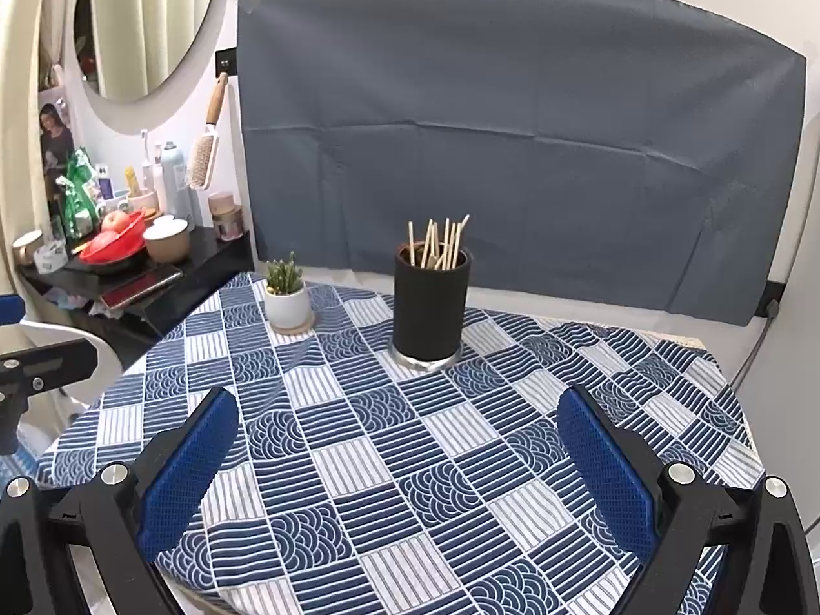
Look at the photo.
What is the longest dimension of the small potted succulent at column 288, row 302? Give it in cm. Digits only.
12.4
Could you tell me how far apart the black cylindrical holder at column 427, row 296 and the small potted succulent at column 288, row 302 really are? Give it in cm. Digits only.
23.0
Can the hand, opened 4 cm, get around the small potted succulent at column 288, row 302? Write 1 for yes and 0 for no.
0
Can you tell how far the small potted succulent at column 288, row 302 is from the camera? Give it in cm. Digits only.
62.3
What distance is the black cylindrical holder at column 427, row 296 from the camera at? Give it in cm. Digits only.
54.5
